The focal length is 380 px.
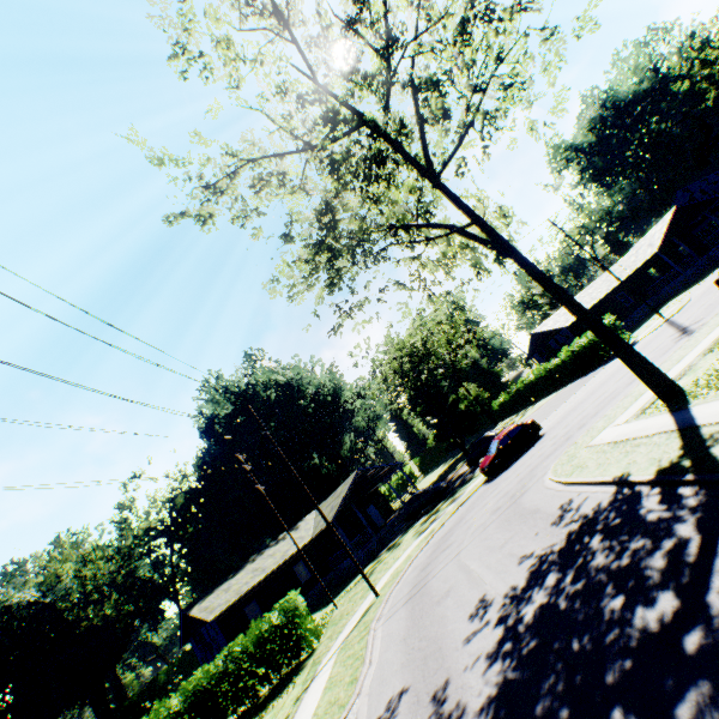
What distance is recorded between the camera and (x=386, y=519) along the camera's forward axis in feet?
137

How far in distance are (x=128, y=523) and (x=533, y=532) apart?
4601 cm

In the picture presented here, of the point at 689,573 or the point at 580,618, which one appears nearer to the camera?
the point at 689,573

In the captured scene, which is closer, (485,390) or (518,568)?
(518,568)

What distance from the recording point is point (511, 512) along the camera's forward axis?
15.1 m

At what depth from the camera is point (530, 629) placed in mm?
7528

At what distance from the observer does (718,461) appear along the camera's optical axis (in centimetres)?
755

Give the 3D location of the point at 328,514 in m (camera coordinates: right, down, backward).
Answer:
(-2.76, 14.14, -35.20)

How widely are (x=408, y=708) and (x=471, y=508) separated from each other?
44.9 ft

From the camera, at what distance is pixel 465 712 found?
22.3ft

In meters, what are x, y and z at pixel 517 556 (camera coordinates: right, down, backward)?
(4.55, 5.68, -11.02)

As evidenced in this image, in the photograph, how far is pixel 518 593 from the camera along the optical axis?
910cm

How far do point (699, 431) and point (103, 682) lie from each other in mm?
76364

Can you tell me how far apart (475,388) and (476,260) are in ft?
164

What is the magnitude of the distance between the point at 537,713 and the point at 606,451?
9438mm

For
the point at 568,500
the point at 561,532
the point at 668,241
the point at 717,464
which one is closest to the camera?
the point at 717,464

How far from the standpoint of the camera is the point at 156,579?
192 ft

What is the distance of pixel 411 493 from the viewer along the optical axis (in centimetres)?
4057

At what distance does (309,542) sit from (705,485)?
113 feet

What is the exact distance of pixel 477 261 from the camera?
1814cm

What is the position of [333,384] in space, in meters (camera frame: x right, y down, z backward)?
(-4.45, 4.26, -67.27)

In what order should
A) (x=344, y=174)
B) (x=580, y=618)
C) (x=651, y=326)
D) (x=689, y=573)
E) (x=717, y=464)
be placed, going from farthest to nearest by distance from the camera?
(x=651, y=326) > (x=344, y=174) > (x=717, y=464) > (x=580, y=618) > (x=689, y=573)

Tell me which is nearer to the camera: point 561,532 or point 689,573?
point 689,573
